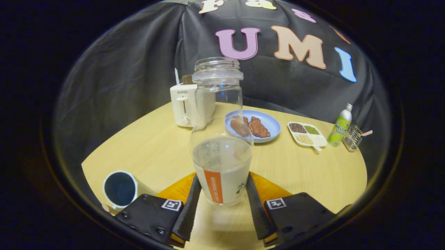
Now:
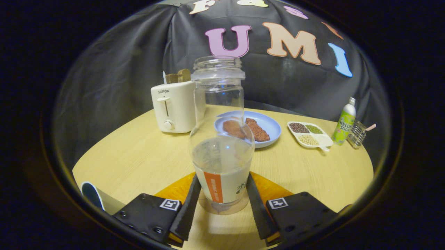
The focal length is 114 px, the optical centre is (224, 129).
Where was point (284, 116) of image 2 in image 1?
[286, 116]
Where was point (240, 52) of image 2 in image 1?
[248, 54]
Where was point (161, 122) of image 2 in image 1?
[178, 118]
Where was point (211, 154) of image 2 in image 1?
moved
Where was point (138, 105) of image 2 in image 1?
[152, 100]
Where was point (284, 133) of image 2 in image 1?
[284, 132]
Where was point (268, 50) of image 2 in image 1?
[275, 53]
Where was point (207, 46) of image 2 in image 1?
[218, 47]
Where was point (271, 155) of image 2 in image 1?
[269, 150]
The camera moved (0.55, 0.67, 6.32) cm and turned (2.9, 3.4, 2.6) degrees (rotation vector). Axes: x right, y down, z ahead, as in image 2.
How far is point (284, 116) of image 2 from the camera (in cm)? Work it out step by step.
Same point in image 1: (286, 116)
Lens distortion: too large to triangulate
Estimated depth ≈ 44.0 cm
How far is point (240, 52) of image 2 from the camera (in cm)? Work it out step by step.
Same point in image 1: (248, 54)
Lens distortion: too large to triangulate
Estimated depth ≈ 51.3 cm
